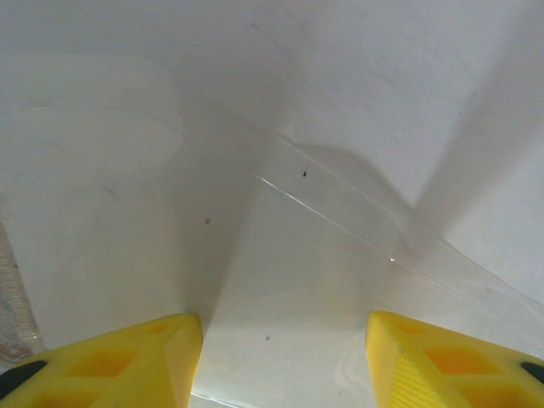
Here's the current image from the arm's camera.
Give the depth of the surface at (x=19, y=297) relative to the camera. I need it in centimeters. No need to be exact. about 8 cm
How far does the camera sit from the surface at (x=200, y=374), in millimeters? about 99 mm
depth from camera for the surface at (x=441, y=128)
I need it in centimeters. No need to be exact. about 8 cm
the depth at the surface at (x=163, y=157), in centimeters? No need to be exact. about 8 cm
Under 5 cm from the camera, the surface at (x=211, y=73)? nope
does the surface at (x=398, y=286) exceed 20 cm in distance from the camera nope
